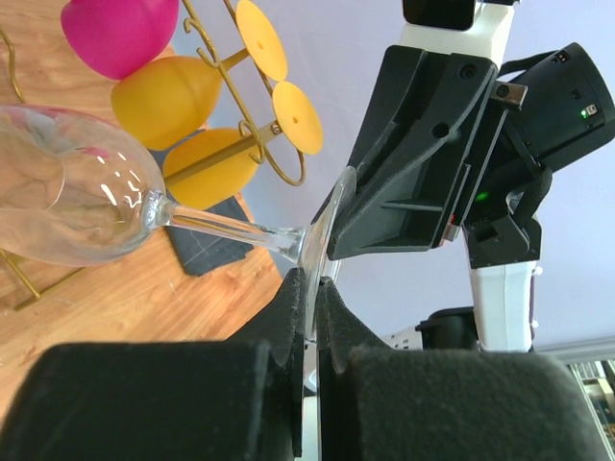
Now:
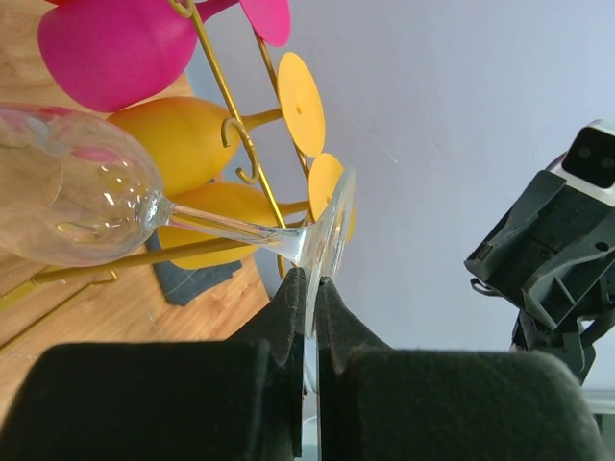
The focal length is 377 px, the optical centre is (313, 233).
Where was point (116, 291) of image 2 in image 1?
[139, 257]
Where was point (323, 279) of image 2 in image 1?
on the gripper
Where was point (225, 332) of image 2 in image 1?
[242, 307]
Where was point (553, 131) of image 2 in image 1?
hidden
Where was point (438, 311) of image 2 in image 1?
[445, 275]
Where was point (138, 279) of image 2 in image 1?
[158, 250]
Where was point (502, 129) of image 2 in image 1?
hidden
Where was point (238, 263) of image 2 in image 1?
[250, 245]
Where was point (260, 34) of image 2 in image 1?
out of view
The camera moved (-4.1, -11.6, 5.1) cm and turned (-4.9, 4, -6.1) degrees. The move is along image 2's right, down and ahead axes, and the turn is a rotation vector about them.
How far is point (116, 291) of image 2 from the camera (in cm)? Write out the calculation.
Match in image 1: (139, 257)
Lens distortion: small
Corrected for the turn = (139, 257) rotated by (4.9, -4, 6.1) degrees = (106, 204)
Shift in y = 204 - 291 = -87 px
Pixels from centre = 204 - 233 = -29 px
Depth = (focal length * move down - pixels from centre * move ahead) / shift = (377 * (-11.6) - (-29) * 5.1) / (-87) = (-4373.2 - (-147.9)) / (-87) = -4225.3 / (-87) = 48.6 cm
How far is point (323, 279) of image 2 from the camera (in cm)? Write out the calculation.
Match in image 1: it moves with the camera, so can't triangulate
Estimated depth ~ 13.5 cm
